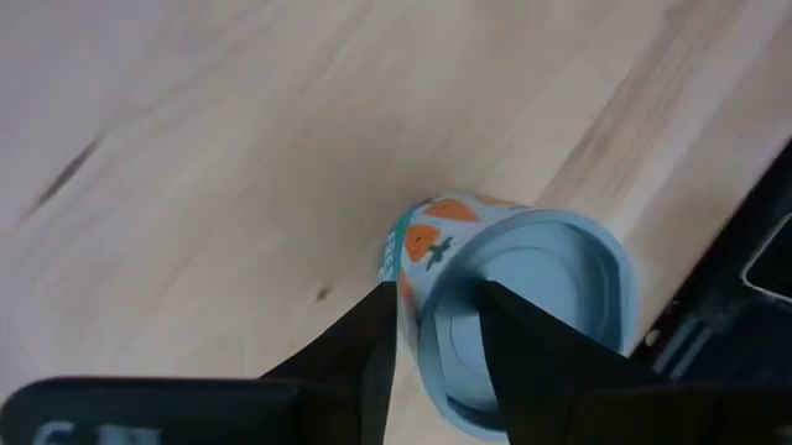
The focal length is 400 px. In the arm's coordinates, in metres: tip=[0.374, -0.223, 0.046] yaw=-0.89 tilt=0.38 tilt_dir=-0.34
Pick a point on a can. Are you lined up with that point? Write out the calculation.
Can: at (465, 235)
Where the gripper would land: (436, 296)
Offset right in the picture ≈ 0.007 m
Offset up in the picture ≈ 0.017 m
Picture right, in the arm's axes = (cos(yaw), sin(yaw)) = (cos(-0.89), sin(-0.89)) = (0.629, -0.777)
Picture up, in the arm's axes = (-sin(yaw), cos(yaw)) = (0.777, 0.629)
Move = offset right * picture right + offset up * picture up = 0.007 * (0.629, -0.777) + 0.017 * (0.777, 0.629) = (0.018, 0.005) m
Goal = tip + move = (0.374, -0.223) + (0.018, 0.005) = (0.392, -0.218) m
Distance to move = sqrt(0.018^2 + 0.005^2) = 0.019 m
Lined up (within 0.02 m)? 0.019 < 0.02, so yes
